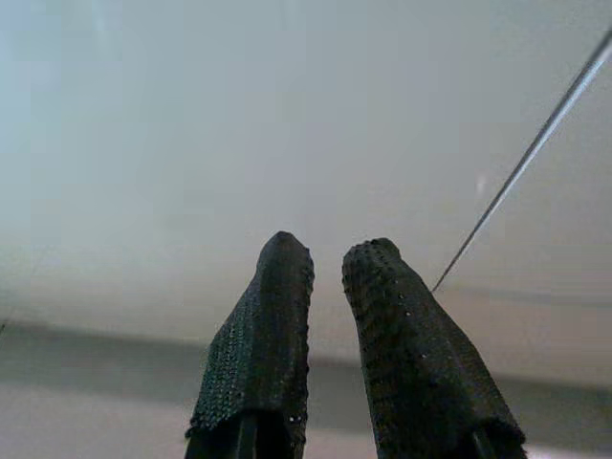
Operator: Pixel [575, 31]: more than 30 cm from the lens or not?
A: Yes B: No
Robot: B: No
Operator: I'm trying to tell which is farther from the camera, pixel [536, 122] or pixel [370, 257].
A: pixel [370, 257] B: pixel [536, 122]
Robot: B: pixel [536, 122]
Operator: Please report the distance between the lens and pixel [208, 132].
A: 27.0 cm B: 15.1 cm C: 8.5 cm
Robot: A: 27.0 cm
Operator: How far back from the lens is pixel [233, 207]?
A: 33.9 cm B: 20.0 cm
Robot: A: 33.9 cm
